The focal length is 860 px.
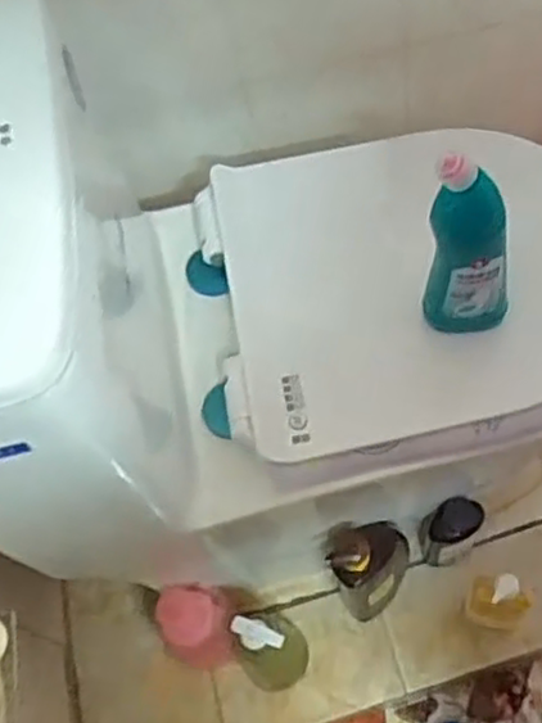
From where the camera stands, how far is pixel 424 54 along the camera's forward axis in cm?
110.5

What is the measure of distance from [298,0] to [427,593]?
2.593 feet

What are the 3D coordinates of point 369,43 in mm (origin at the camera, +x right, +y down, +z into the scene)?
(126, -410, 1071)

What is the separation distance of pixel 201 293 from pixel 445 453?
31.9cm

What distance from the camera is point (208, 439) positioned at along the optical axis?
88.1 cm

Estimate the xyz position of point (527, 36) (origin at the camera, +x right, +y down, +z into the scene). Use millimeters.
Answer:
(343, -437, 1093)

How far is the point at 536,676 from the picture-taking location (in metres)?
1.242

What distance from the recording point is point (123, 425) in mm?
769

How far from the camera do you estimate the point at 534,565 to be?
118.6 cm

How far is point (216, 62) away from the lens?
3.362ft

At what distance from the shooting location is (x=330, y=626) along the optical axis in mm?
1179

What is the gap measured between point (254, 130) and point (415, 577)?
65.1 centimetres

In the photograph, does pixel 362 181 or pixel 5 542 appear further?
pixel 362 181

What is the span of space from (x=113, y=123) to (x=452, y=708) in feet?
3.017

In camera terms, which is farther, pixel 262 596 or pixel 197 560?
pixel 262 596

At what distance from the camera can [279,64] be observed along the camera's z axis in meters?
1.066

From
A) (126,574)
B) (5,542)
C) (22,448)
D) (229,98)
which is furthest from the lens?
(229,98)

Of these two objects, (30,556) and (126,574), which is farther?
(126,574)

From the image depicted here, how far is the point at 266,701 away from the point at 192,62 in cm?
81.4

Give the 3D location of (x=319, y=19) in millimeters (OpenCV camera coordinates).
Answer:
(58, -414, 1013)

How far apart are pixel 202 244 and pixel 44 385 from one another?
1.464 feet

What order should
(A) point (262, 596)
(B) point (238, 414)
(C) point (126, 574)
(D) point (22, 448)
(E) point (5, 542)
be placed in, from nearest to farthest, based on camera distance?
(D) point (22, 448) → (E) point (5, 542) → (B) point (238, 414) → (C) point (126, 574) → (A) point (262, 596)

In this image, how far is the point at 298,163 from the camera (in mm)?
957
